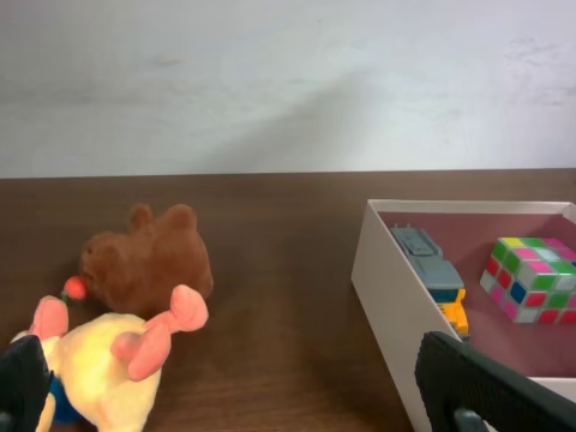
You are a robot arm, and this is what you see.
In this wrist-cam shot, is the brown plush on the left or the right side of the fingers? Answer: left
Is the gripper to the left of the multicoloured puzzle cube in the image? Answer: yes
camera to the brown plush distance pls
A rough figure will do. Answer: around 32 cm
